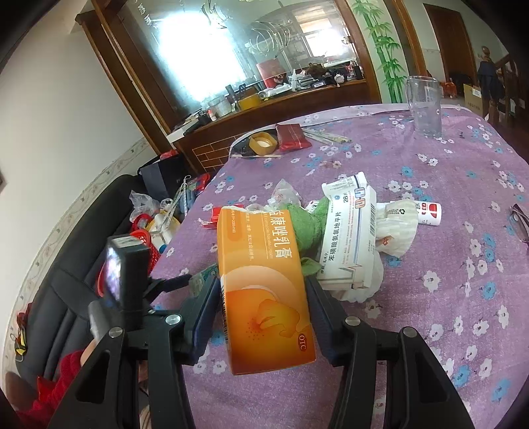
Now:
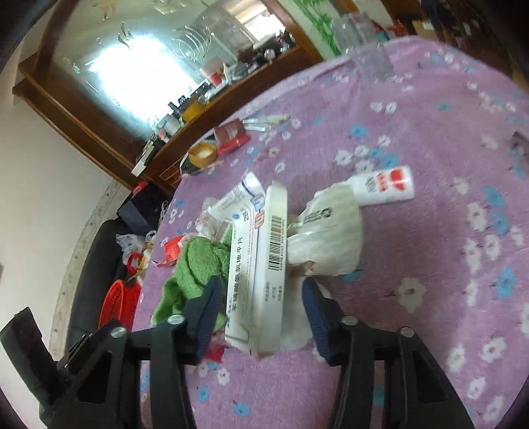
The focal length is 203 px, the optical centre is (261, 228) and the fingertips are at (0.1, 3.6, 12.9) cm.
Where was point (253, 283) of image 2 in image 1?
[355, 240]
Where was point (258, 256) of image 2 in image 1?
[360, 225]
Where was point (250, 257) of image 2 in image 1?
[351, 225]
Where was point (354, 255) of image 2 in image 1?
[409, 243]
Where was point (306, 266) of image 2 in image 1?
[383, 240]
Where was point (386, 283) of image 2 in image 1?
[416, 271]
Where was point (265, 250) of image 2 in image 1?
[368, 222]
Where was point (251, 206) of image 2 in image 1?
[352, 193]
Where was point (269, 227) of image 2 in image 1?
[370, 209]
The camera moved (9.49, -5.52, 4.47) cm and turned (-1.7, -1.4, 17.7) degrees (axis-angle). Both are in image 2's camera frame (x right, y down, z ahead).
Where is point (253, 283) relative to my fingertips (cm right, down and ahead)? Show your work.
In image 1: (355, 240)
Lens distortion: too large to triangulate
Estimated depth ≈ 11.0 cm
Right of the camera = (x − centre x) × depth / focal length = (253 − 261) × 11.0 / 203 = -0.4 cm
Down from the camera = (y − centre y) × depth / focal length = (283 − 228) × 11.0 / 203 = 3.0 cm
Offset = (right, down, depth) − fingertips = (-0.4, 3.0, 11.0) − (0.1, 3.6, 12.9) = (-0.5, -0.6, -1.9) cm
Between the fingers? maybe
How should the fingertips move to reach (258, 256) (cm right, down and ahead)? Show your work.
In image 1: (360, 225)
Lens distortion: too large to triangulate
Estimated depth ≈ 11.5 cm
Right of the camera = (x − centre x) × depth / focal length = (258 − 261) × 11.5 / 203 = -0.2 cm
Down from the camera = (y − centre y) × depth / focal length = (256 − 228) × 11.5 / 203 = 1.6 cm
Offset = (right, down, depth) − fingertips = (-0.2, 1.6, 11.5) − (0.1, 3.6, 12.9) = (-0.3, -2.0, -1.4) cm
Between the fingers? no
